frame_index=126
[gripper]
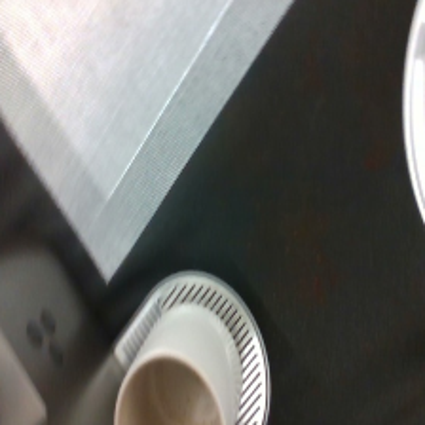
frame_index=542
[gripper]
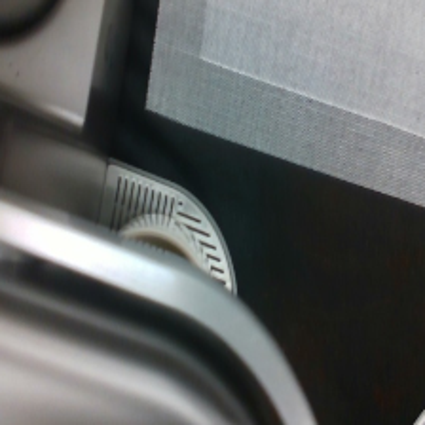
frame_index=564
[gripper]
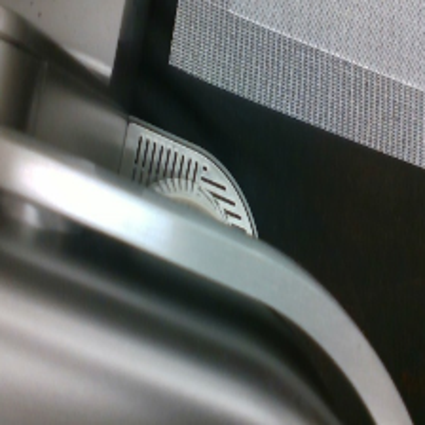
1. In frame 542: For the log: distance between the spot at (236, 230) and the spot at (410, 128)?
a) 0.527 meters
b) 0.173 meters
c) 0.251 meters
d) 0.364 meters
b) 0.173 meters
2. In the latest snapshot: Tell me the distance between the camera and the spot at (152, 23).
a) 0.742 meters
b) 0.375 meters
b) 0.375 meters
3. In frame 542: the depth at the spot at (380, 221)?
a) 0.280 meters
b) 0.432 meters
b) 0.432 meters
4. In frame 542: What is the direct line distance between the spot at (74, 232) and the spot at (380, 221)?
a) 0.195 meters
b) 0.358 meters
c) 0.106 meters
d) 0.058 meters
b) 0.358 meters
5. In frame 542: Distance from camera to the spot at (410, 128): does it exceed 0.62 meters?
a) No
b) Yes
a) No
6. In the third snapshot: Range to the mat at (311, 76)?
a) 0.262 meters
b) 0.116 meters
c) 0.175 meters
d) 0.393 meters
d) 0.393 meters
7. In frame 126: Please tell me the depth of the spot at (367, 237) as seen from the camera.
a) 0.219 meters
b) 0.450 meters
b) 0.450 meters
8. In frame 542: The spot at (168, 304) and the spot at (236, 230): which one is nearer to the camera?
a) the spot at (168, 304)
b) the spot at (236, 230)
a) the spot at (168, 304)
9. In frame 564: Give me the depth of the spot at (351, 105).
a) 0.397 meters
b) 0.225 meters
a) 0.397 meters
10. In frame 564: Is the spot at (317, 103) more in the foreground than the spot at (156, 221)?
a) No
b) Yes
a) No
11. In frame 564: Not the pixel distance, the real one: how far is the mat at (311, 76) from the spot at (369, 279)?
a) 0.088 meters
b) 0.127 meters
b) 0.127 meters
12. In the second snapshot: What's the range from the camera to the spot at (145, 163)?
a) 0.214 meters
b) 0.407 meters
b) 0.407 meters
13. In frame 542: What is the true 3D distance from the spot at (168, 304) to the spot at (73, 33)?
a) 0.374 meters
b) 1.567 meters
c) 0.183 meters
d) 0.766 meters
c) 0.183 meters
